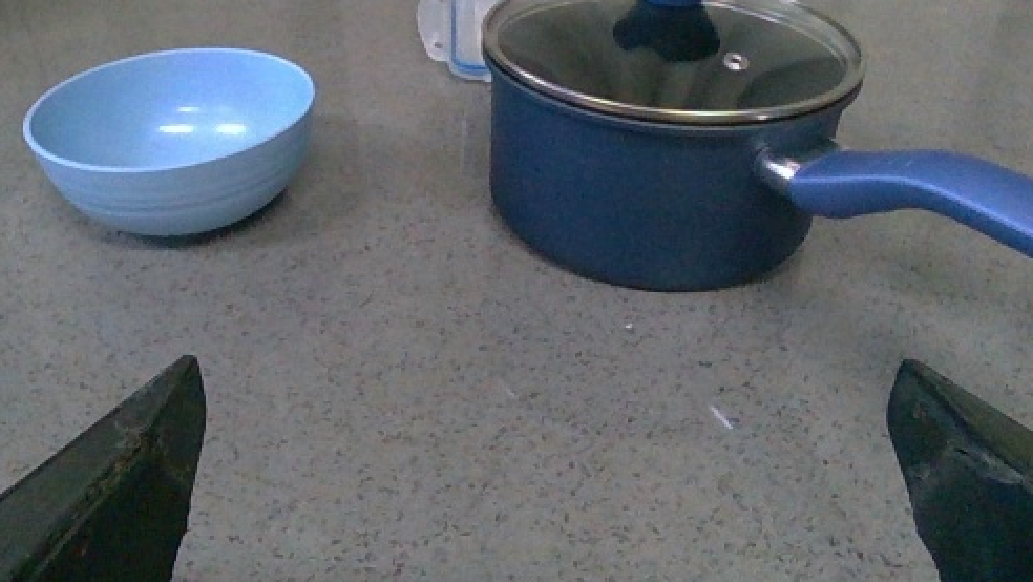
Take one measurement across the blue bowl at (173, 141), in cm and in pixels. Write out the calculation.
Actual span ≈ 12.2 cm
Edges: (26, 141), (307, 141)
Span in the image = 307 - 26 = 281 px
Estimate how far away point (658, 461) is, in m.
0.285
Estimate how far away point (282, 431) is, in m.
0.297
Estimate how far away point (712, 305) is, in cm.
35.7
